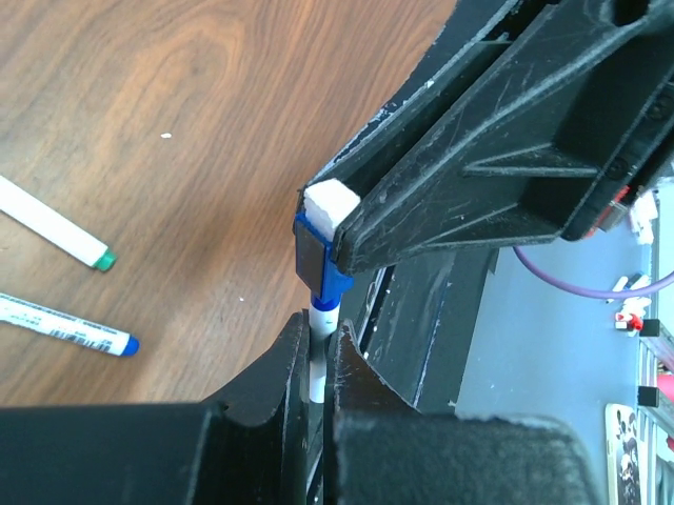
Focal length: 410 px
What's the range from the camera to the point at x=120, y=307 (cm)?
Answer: 22.0 cm.
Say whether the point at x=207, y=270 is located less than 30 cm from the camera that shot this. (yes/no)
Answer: Yes.
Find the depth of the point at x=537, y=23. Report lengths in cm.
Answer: 9.4 cm.
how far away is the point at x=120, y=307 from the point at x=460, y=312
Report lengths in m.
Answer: 0.287 m.
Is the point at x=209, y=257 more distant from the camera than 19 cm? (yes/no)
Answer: Yes.
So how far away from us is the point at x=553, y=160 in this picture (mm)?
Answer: 116 mm.
